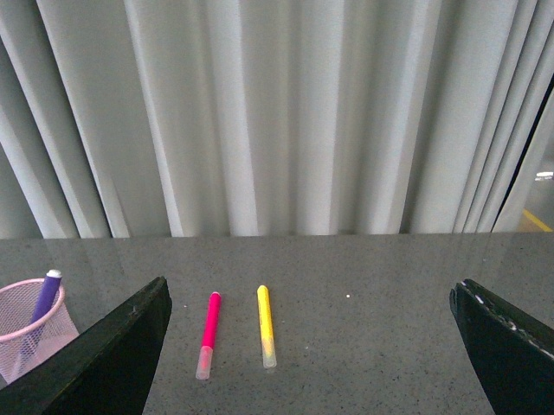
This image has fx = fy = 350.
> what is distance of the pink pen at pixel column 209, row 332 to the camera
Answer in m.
0.445 meters
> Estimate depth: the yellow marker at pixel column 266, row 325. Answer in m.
0.455 meters
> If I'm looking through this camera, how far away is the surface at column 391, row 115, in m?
0.558 meters
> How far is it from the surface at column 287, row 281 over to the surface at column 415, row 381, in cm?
22.7 centimeters
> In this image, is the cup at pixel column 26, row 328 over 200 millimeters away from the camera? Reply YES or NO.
YES
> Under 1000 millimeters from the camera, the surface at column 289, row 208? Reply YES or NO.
YES
